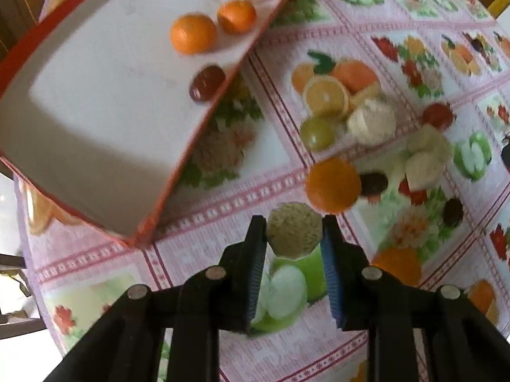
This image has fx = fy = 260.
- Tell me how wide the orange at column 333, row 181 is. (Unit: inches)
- Roughly 1.4 in.
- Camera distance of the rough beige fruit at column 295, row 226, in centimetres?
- I'd say 10.9 cm.
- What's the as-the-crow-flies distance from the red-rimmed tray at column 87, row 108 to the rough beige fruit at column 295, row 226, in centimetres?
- Roughly 16.6 cm.
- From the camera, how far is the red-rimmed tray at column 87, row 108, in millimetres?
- I'd estimate 145 mm.
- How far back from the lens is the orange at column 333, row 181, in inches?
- 6.0 in, roughly.
